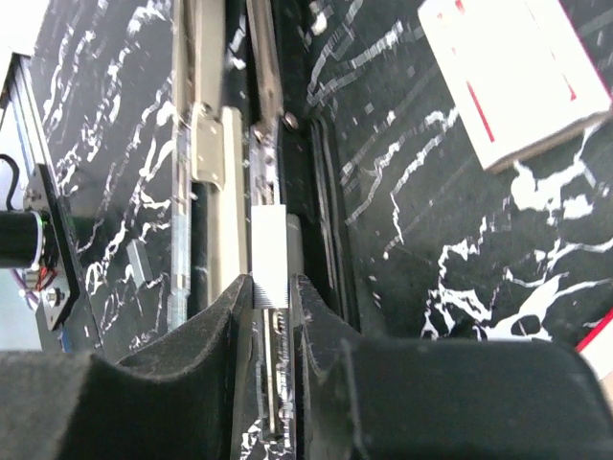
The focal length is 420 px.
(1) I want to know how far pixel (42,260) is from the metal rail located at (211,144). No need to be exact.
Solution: Approximately 31 centimeters.
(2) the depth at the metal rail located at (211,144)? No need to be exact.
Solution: Approximately 23 centimeters.
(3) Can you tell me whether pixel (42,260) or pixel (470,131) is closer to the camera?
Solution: Pixel (470,131).
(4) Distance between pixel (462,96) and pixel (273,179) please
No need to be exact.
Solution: Approximately 8 centimeters.
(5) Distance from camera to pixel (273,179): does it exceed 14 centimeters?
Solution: Yep.
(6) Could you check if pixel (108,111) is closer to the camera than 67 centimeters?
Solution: Yep.
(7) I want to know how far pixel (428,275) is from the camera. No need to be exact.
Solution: Approximately 16 centimeters.
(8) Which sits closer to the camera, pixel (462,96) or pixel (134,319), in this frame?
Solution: Pixel (462,96).
